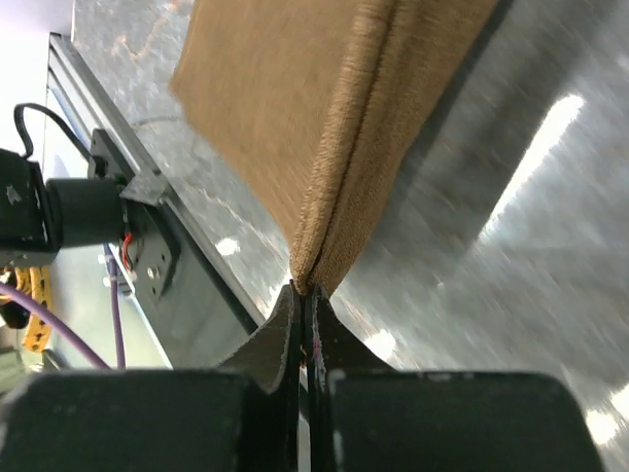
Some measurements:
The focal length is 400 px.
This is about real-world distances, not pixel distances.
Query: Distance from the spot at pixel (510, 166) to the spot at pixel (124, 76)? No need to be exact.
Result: 360 mm
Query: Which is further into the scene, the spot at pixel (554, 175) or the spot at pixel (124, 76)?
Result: The spot at pixel (124, 76)
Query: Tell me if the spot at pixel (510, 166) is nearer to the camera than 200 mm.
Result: Yes
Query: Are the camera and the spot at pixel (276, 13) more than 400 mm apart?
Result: No
